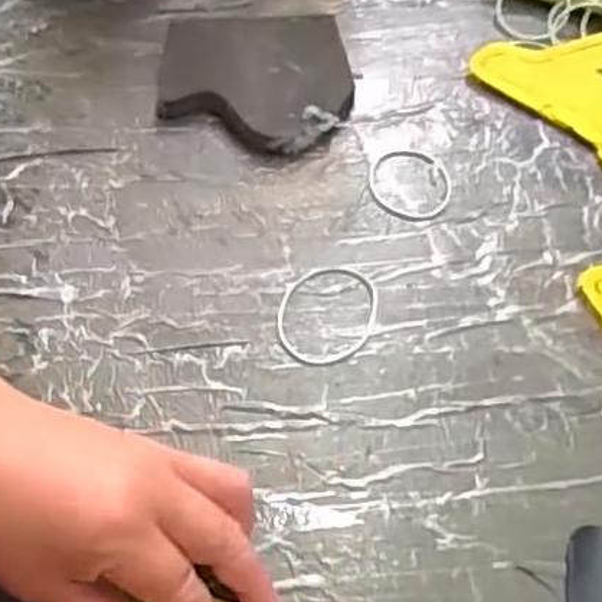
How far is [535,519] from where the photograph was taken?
385 mm

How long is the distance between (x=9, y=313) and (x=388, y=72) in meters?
0.266

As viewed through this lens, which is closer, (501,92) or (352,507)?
(352,507)

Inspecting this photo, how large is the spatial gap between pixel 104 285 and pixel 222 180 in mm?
93

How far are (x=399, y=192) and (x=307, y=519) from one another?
7.58 inches

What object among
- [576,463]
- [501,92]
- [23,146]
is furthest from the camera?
[501,92]

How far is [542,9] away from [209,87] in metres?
0.212

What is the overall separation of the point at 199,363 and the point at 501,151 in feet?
0.705

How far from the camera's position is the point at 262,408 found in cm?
39.6

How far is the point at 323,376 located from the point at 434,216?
0.380 ft

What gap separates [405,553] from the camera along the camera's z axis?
0.369 m

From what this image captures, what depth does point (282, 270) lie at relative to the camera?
43.9 centimetres

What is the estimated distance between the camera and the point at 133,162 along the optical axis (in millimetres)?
461

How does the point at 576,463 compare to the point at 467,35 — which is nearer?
the point at 576,463

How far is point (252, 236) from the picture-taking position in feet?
1.463

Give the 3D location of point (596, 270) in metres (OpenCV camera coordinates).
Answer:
(0.148, -0.014, 0.451)

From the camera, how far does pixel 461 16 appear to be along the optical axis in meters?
0.537

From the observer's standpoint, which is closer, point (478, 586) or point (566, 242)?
point (478, 586)

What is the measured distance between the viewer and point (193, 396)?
0.394m

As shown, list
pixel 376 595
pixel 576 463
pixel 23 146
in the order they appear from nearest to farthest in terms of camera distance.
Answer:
pixel 376 595 < pixel 576 463 < pixel 23 146

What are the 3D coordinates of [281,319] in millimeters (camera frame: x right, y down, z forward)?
(-11, 10, 423)

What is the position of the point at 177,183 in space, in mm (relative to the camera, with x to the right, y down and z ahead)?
(-70, -65, 458)

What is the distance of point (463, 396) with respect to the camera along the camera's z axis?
1.350 feet
